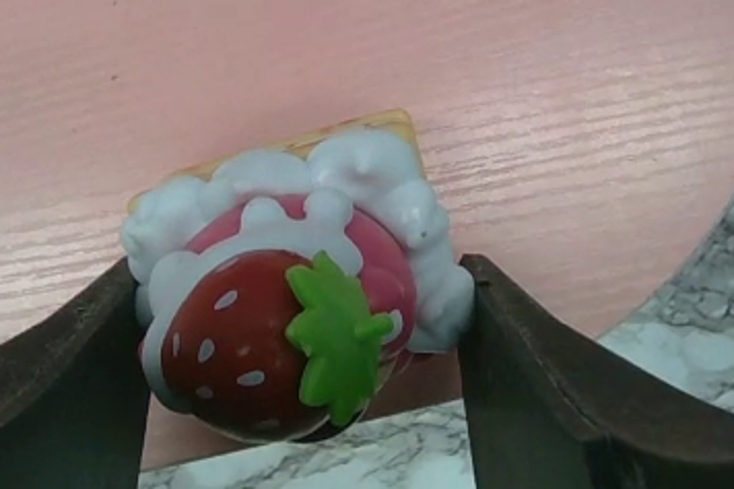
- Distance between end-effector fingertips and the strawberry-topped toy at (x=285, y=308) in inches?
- 1.9 in
